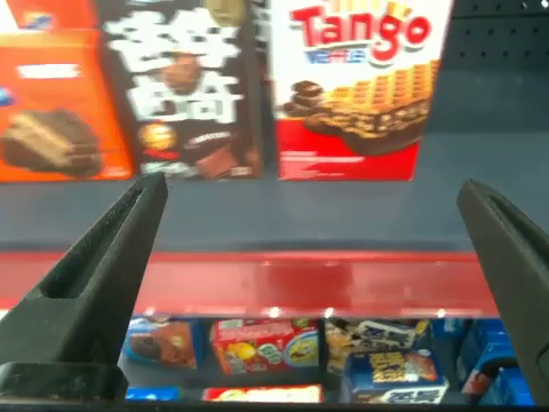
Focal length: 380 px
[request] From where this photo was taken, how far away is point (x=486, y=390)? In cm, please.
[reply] Around 52.5cm.
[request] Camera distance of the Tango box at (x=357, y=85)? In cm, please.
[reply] Around 23.0cm.
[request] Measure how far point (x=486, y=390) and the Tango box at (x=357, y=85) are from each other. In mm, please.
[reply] Estimated: 511mm.
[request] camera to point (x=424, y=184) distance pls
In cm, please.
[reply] Point (x=424, y=184) sits about 27.0cm away.
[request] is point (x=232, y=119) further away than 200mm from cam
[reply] Yes
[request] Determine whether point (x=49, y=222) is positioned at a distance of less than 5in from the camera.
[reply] No
